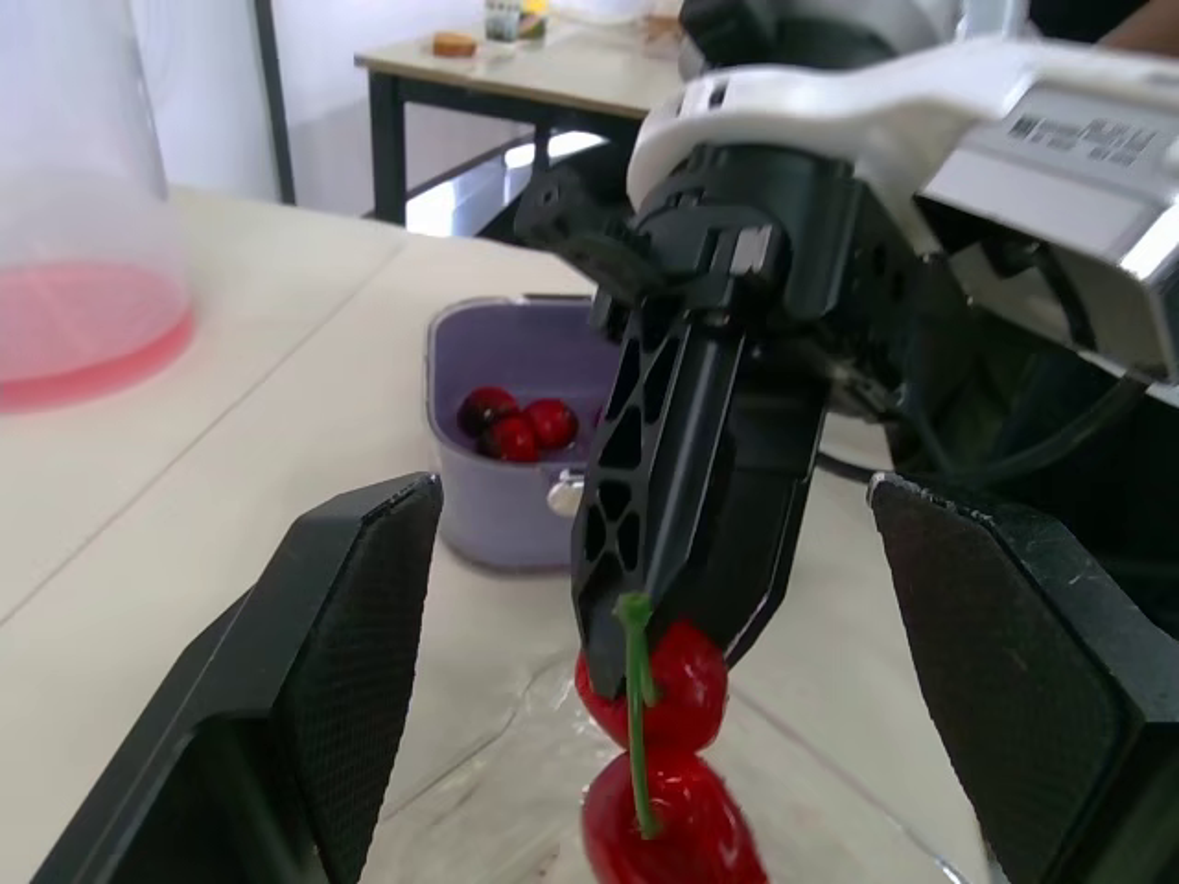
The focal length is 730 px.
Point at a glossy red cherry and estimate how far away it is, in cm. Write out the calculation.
Position in the image: (489, 404)
Opposite edges: (459, 424), (507, 394)
Size in pixels = sqrt((507 - 459)^2 + (424 - 394)^2) = 57 px
True size ≈ 3.0 cm
Depth = focal length * true size / size in pixels = 730 * 3.0 / 57 = 38.4 cm
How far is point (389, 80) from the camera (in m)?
1.108
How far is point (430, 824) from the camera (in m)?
0.231
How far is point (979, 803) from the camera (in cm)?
7.4
